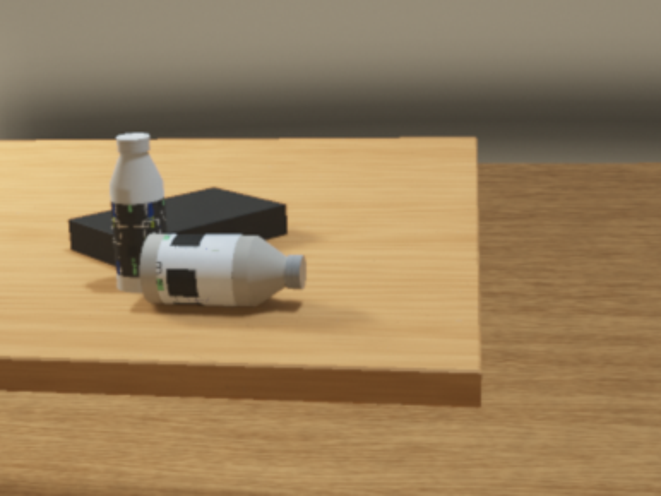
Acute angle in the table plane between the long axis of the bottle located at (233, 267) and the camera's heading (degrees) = 80
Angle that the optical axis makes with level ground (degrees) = 17
